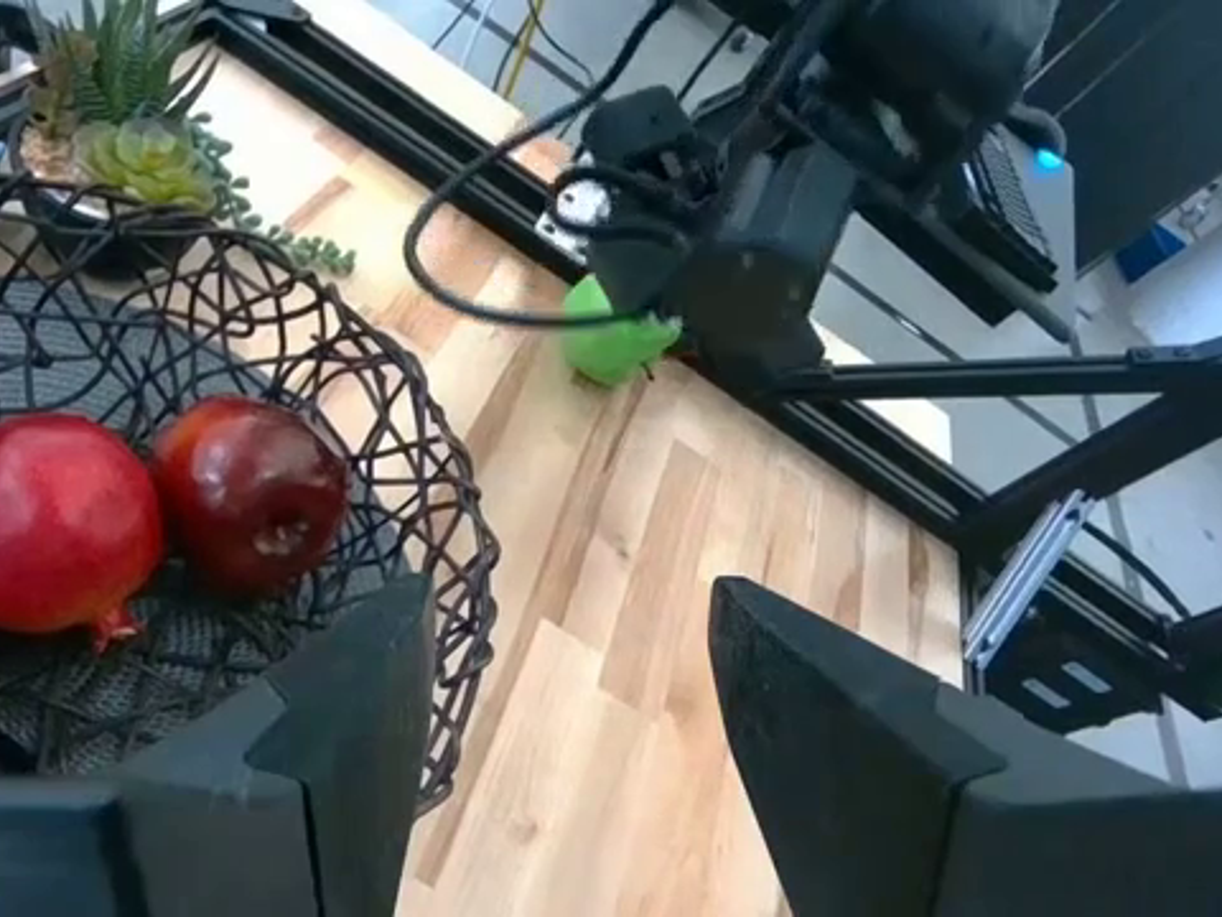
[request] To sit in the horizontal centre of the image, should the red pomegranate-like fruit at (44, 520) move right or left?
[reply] right
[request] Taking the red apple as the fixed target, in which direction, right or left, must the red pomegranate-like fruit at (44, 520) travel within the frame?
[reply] right
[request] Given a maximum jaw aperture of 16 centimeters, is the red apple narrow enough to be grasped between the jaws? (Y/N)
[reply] Y.
